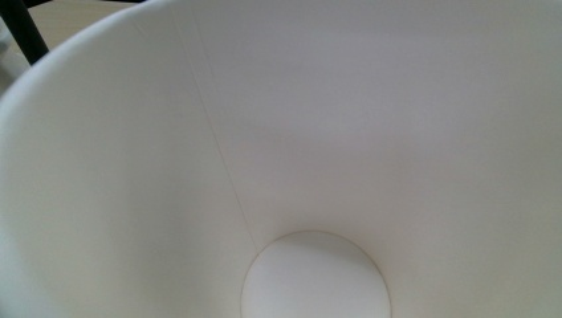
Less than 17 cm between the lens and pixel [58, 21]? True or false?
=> False
